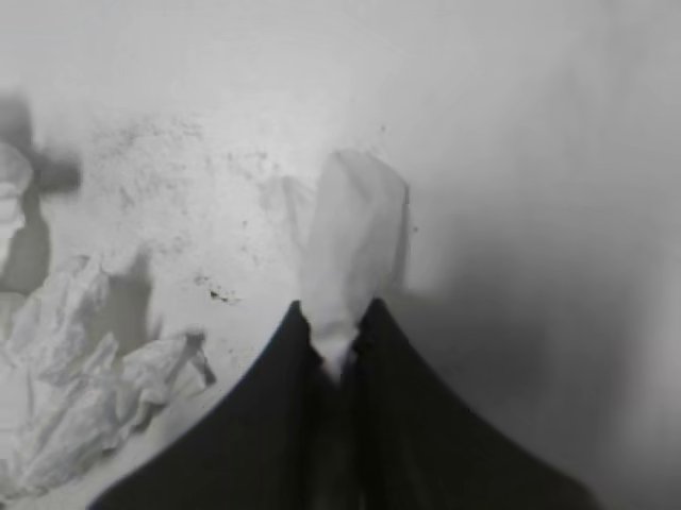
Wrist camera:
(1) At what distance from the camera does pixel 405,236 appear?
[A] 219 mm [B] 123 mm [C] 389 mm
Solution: B
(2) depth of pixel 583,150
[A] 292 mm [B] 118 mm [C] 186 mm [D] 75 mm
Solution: B
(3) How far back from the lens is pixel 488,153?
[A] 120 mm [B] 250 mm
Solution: A
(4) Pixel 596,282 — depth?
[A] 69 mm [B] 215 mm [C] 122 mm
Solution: C
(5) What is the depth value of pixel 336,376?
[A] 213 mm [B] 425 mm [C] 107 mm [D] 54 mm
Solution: C
